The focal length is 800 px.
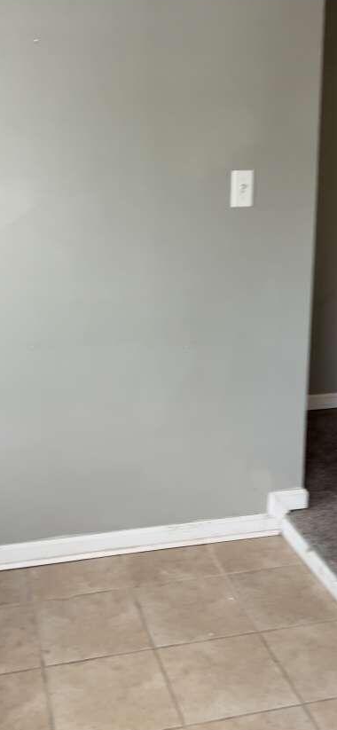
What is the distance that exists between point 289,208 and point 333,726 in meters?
1.49

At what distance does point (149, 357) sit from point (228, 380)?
11.2 inches

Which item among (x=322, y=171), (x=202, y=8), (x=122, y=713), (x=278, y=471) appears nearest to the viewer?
(x=122, y=713)

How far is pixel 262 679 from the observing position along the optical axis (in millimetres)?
2023

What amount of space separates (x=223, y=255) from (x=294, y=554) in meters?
1.02

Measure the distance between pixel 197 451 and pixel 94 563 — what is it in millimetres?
504

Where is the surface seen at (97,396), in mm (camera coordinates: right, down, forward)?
(-224, 100, 2493)

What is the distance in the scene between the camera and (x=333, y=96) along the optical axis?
341 centimetres

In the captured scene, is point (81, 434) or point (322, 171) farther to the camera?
point (322, 171)

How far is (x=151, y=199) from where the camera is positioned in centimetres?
238

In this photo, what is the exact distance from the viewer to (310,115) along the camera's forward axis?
244 cm

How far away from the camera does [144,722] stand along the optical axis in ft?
6.14

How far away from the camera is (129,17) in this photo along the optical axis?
2227mm

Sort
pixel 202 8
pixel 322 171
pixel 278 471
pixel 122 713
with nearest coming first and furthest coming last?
pixel 122 713 < pixel 202 8 < pixel 278 471 < pixel 322 171

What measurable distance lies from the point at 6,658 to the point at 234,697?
63cm

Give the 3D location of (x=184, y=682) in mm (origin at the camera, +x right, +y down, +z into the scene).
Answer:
(40, 820, 2014)

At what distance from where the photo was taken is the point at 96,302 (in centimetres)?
241

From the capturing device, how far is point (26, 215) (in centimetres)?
229

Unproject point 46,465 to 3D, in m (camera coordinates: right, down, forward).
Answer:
(-0.39, 0.32, 2.51)

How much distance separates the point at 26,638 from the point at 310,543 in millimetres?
958

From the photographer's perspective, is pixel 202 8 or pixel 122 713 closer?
pixel 122 713

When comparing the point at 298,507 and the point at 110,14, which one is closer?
the point at 110,14

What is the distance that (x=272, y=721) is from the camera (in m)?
1.87
